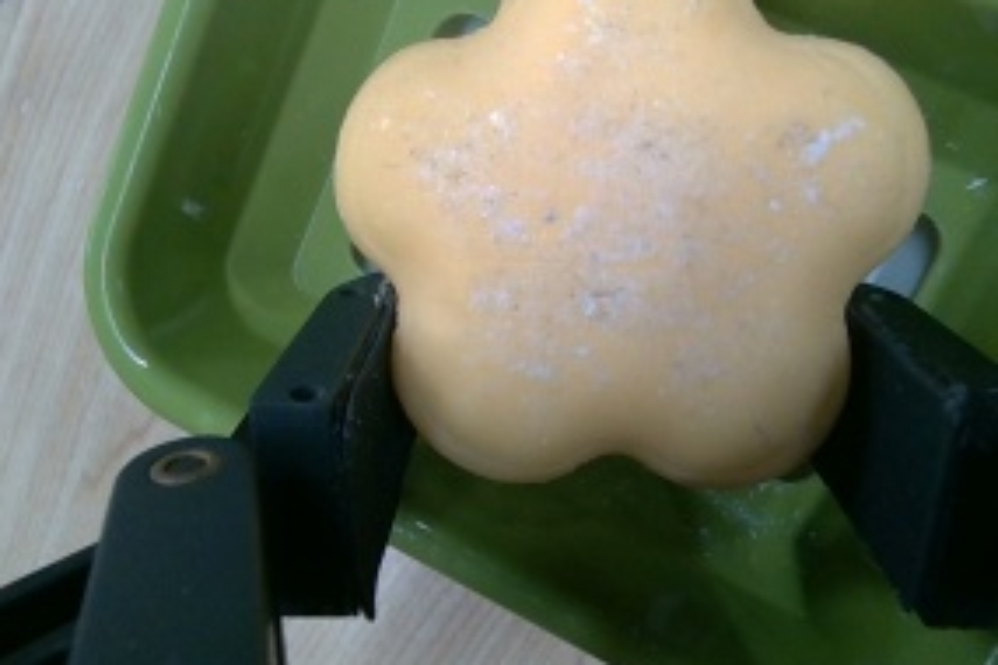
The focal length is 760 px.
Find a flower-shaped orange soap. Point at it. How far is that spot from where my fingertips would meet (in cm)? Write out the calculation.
Where the fingertips would meet: at (600, 332), depth: about 11.2 cm
Flower-shaped orange soap: at (632, 166), depth: about 6.6 cm
Ahead = object depth - fingertip depth = 6.6 - 11.2 = -4.6 cm
Right of the fingertips: about -0.1 cm
Down from the fingertips: about -1.5 cm
Total distance = sqrt(ahead^2 + right^2 + down^2) = sqrt((-4.6)^2 + (-0.1)^2 + (-1.5)^2) = 4.8 cm
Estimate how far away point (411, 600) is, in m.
0.14
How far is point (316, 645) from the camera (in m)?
0.14
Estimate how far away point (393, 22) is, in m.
0.11
